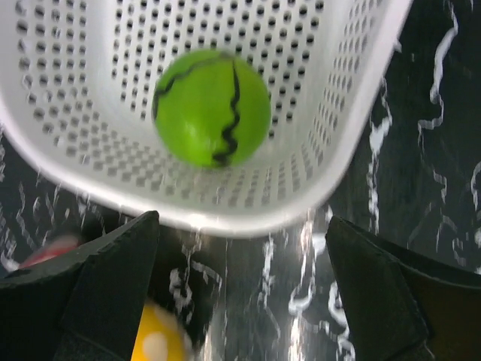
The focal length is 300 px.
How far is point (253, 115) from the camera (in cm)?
18.3
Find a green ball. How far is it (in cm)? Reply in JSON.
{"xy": [211, 107], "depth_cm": 17.4}
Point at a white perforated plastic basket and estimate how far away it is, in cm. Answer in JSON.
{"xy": [84, 62], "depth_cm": 24.8}
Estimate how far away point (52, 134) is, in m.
0.22
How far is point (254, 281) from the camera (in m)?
0.30
